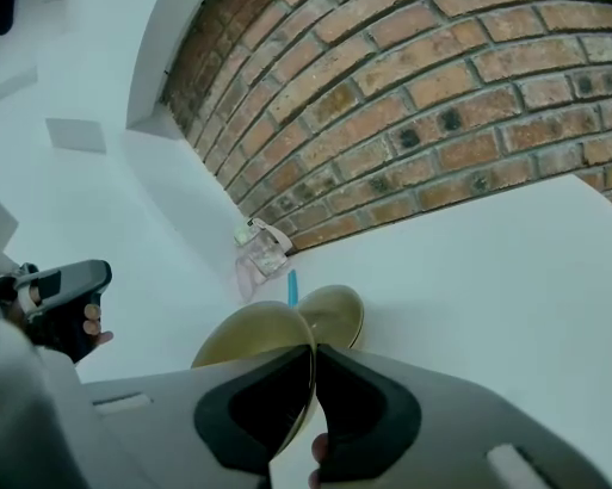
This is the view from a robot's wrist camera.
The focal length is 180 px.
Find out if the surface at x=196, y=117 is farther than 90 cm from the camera no
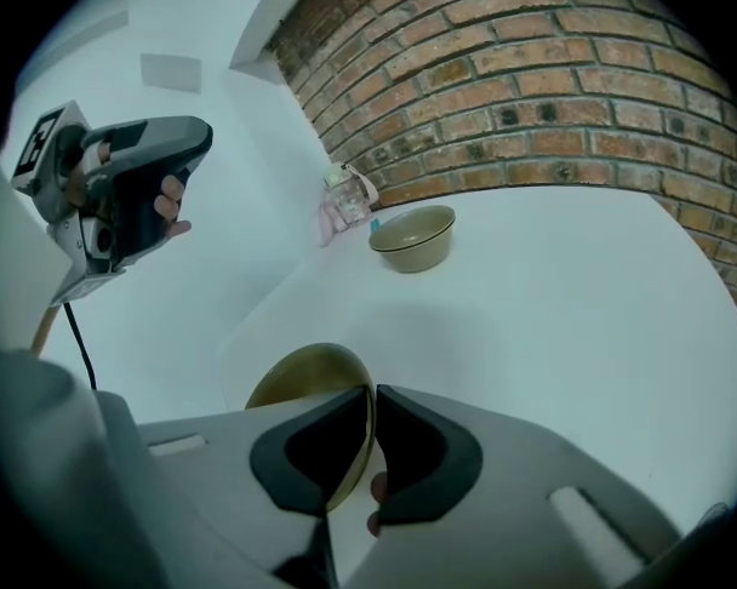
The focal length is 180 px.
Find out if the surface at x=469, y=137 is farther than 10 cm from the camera yes
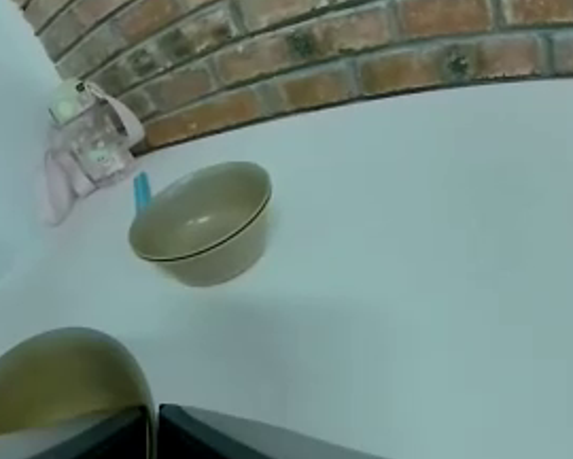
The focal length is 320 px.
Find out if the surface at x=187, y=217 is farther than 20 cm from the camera yes
